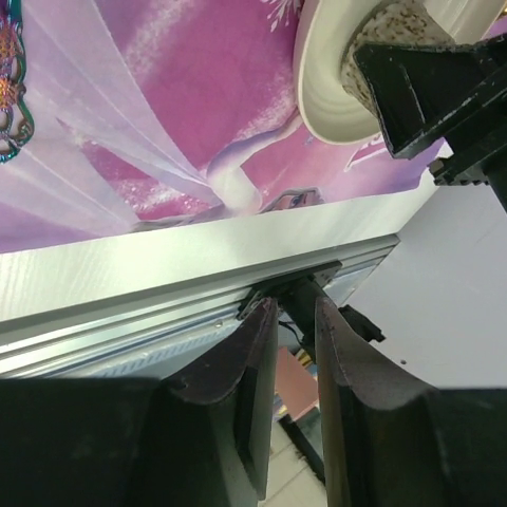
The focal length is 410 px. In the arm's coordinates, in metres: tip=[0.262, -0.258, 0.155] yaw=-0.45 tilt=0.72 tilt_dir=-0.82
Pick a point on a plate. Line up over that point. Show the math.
Plate: at (335, 116)
Spot straight below the gripper: (117, 99)
Gap right in the image ~ 0.136 m
Gap up in the image ~ -0.089 m
Image right, in the arm's axes = (cos(yaw), sin(yaw)) = (cos(-0.45), sin(-0.45)) = (0.900, -0.435)
Image up, in the arm's axes = (-sin(yaw), cos(yaw)) = (0.435, 0.900)
Move = gap right * image right + gap up * image up = 0.136 * (0.900, -0.435) + (-0.089) * (0.435, 0.900) = (0.084, -0.139) m
Target = tip + move = (0.262, -0.258) + (0.084, -0.139) = (0.346, -0.397) m
Length of the move = sqrt(0.084**2 + (-0.139)**2) = 0.162 m
Lined up before the move (within 0.02 m)? 0.162 >= 0.02, so no
